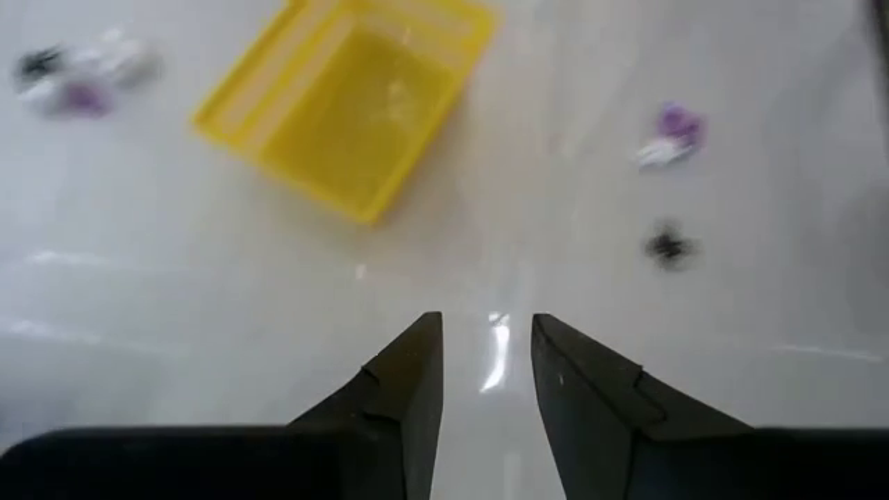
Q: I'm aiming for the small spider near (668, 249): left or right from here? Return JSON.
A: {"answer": "right"}
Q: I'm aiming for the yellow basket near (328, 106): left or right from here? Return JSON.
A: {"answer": "left"}
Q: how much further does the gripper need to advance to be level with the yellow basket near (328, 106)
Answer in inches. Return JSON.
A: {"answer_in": 8.6}
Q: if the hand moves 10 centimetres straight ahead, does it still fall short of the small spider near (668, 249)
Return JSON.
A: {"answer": true}
